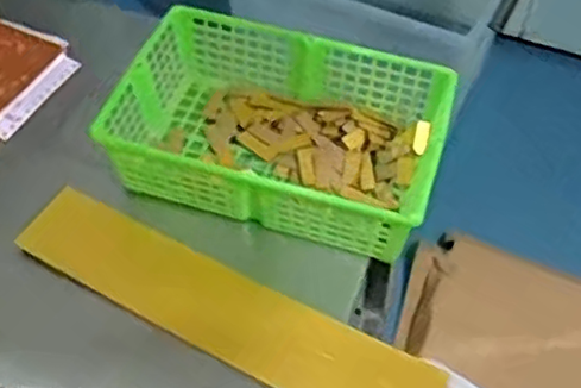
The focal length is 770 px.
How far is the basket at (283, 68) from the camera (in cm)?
84.1
